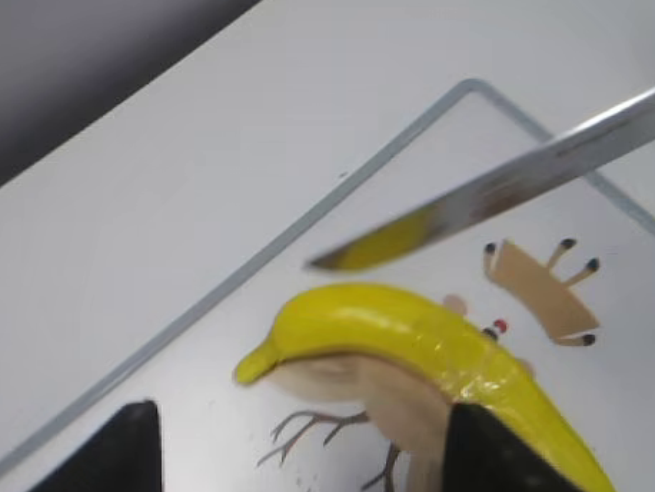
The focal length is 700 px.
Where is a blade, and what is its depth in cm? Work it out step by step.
Pixel: (618, 132)
Endpoints: (526, 154), (545, 192)
Apparent size = sqrt((545 - 526)^2 + (192 - 154)^2) = 42 px
Real size: about 2.2 cm
Depth = focal length * real size / apparent size = 700 * 2.2 / 42 = 36.7 cm
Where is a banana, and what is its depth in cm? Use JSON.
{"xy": [389, 322], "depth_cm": 32.0}
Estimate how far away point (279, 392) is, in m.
0.339
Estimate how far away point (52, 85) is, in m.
0.389
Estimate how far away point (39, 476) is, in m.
0.340
